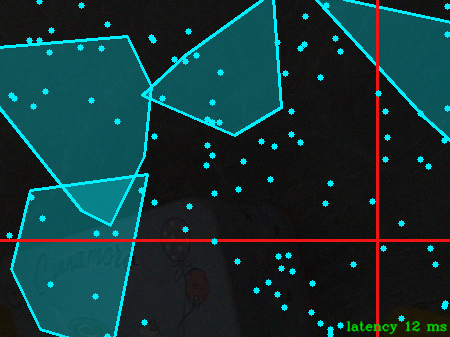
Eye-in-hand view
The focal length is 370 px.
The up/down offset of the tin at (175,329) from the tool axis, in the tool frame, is 42 mm down.
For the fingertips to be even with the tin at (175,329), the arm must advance 36 mm.
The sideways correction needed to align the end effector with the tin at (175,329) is 9 mm left.
